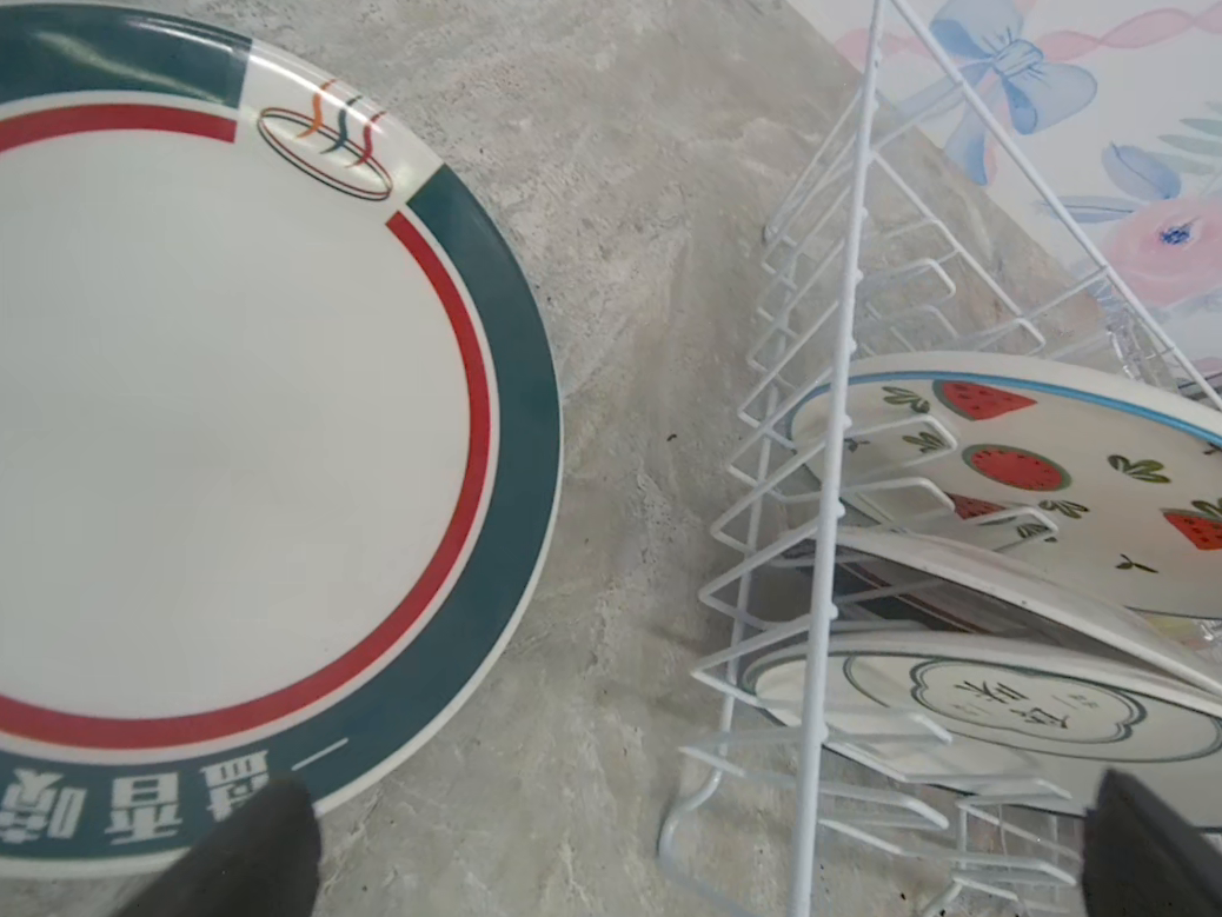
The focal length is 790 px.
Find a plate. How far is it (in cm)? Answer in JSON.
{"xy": [130, 424], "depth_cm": 19.5}
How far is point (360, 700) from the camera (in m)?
0.21
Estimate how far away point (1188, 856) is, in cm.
7.8
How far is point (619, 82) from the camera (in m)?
0.38
